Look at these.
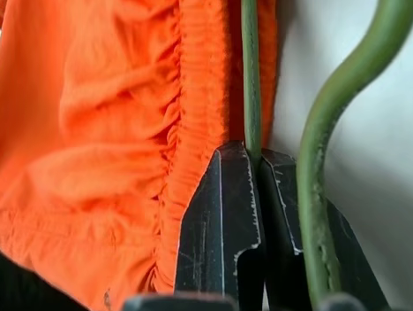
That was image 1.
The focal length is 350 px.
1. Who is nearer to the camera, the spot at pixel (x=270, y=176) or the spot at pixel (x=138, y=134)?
spot at pixel (x=270, y=176)
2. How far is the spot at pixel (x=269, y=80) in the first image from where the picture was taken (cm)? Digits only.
9.4
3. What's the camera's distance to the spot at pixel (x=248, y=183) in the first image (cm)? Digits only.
7.0
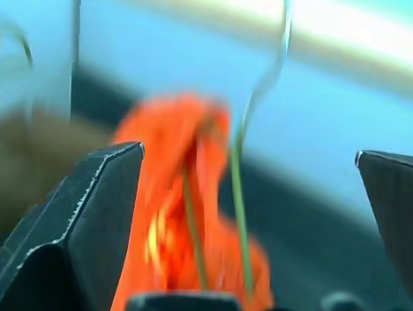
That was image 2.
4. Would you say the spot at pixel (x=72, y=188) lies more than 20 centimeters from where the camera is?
no
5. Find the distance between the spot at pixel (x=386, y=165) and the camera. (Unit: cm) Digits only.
9.0
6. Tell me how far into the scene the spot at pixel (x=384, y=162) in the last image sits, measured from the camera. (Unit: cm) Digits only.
9.2
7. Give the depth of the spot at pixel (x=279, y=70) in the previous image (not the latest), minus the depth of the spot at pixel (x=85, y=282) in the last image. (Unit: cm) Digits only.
2.8
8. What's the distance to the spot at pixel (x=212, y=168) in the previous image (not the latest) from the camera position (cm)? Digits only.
7.6
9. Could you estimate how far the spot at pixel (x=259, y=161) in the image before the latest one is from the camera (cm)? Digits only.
7.9
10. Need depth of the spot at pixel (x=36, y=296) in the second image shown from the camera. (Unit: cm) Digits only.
5.9
